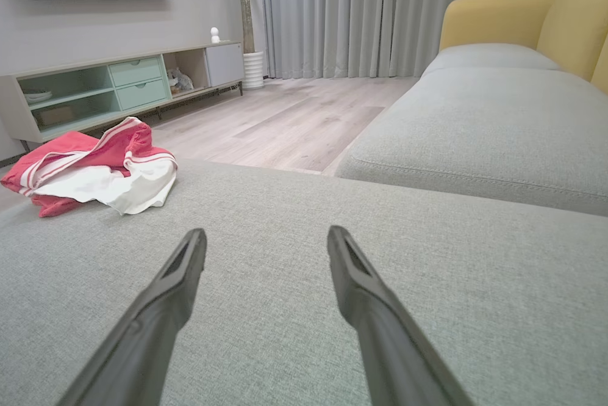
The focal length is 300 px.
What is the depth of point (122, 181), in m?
0.36
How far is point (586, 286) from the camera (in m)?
0.20
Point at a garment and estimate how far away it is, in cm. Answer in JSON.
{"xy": [111, 169], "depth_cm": 43.3}
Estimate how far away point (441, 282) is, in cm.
21.3
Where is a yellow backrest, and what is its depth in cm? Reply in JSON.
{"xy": [583, 12], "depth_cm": 118.2}
